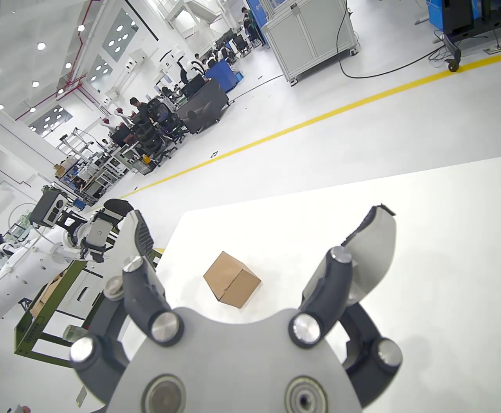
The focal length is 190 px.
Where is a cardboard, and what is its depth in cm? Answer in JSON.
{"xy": [228, 277], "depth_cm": 40.6}
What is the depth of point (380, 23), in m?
2.490
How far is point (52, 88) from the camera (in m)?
4.697
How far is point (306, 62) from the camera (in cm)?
254.2
